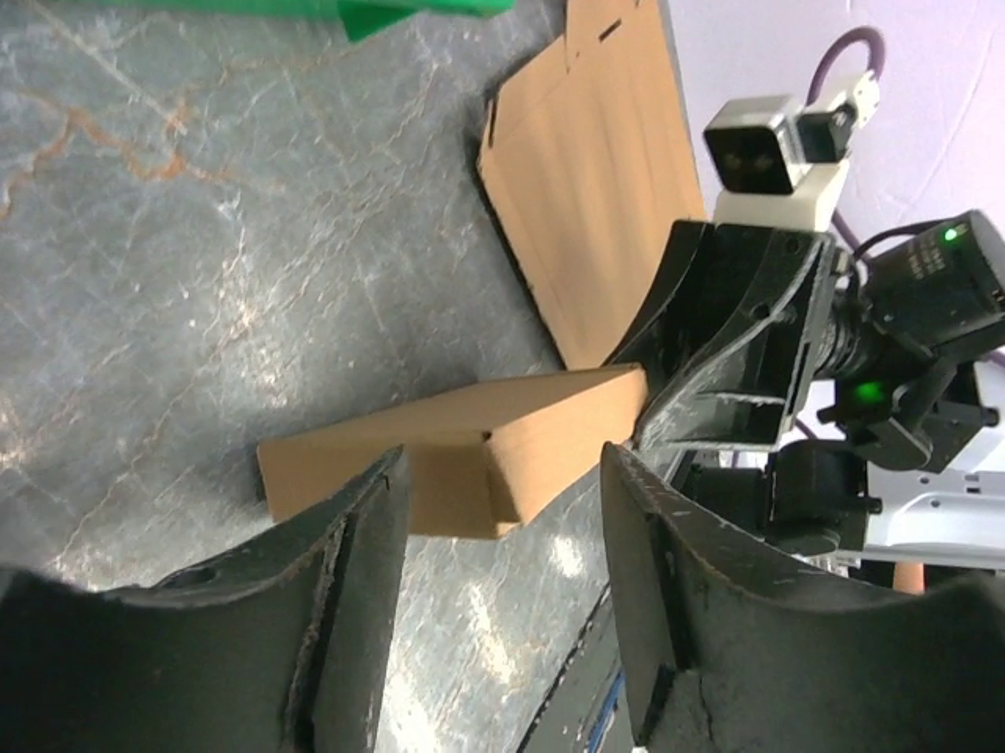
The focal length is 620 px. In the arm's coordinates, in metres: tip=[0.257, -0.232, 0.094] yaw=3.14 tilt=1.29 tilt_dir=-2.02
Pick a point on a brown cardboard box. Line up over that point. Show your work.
Brown cardboard box: pixel (588, 171)
Where the gripper would land: (464, 460)
Offset right in the image ≈ 0.238 m
Offset up in the image ≈ 0.210 m
Image right, in the arm's axes = (cos(yaw), sin(yaw)) = (cos(3.14), sin(3.14)) = (-1.000, 0.002)
Image up, in the arm's axes = (-sin(yaw), cos(yaw)) = (-0.002, -1.000)
Move = offset right × image right + offset up × image up = 0.238 × (-1.000, 0.002) + 0.210 × (-0.002, -1.000) = (-0.238, -0.210) m
Target = tip + move = (0.257, -0.232) + (-0.238, -0.210) = (0.019, -0.442) m
Length of the move = √((-0.238)² + (-0.210)²) = 0.317 m
Lined up already (within 0.02 m)? 0.317 ≥ 0.02, so no
